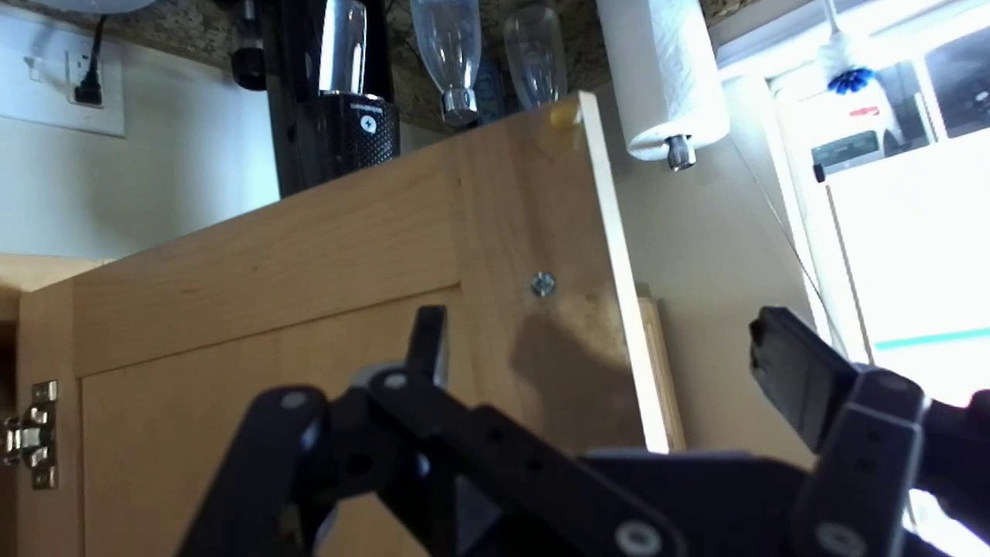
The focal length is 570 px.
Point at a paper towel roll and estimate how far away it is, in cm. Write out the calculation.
Pixel: (658, 43)
Endpoints: (613, 82), (715, 62)
Span in the image = sqrt((715 - 613)^2 + (82 - 62)^2) = 104 px
Real span: about 13.9 cm
Distance = focal length * real span / span in the image = 570 * 13.9 / 104 = 76.2 cm
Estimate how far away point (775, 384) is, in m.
0.149
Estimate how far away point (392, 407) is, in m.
0.107
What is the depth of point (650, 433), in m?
0.171
